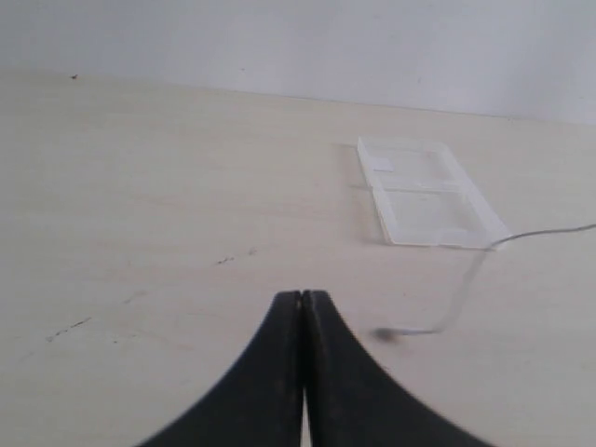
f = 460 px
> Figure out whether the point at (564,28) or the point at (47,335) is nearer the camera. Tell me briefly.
The point at (47,335) is closer to the camera.
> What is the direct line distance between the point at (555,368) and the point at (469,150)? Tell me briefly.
Around 0.327 m.
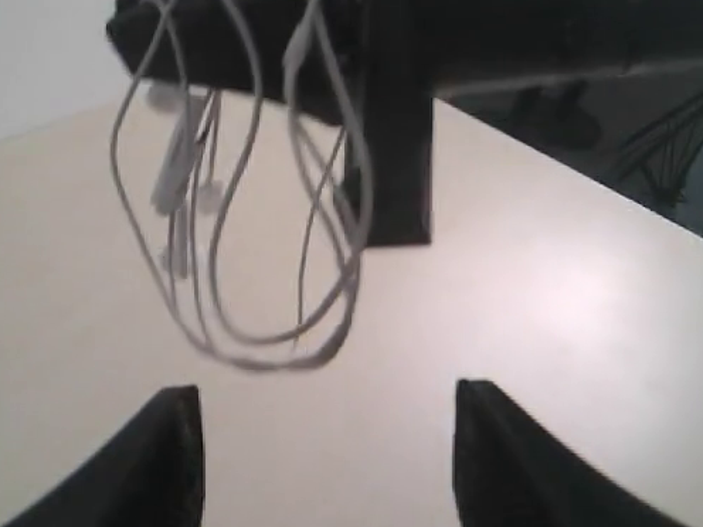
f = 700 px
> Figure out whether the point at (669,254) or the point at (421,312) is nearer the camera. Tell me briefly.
The point at (421,312) is closer to the camera.
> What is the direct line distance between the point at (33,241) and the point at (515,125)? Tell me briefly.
Around 2.217 m.
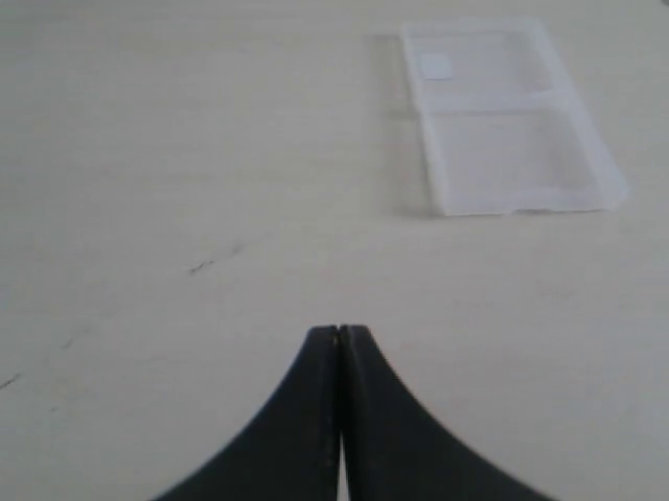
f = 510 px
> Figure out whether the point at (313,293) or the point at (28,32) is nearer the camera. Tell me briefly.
The point at (313,293) is closer to the camera.
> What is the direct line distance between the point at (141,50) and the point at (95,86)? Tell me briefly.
Around 0.051 m.
